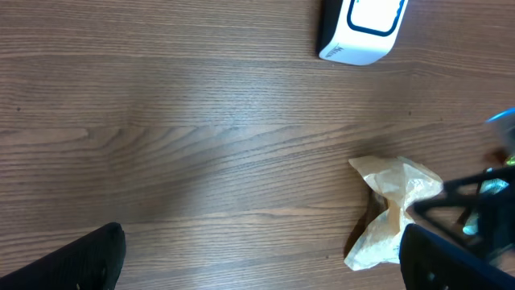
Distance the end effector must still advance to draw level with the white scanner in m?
approx. 0.289 meters
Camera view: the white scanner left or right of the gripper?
right
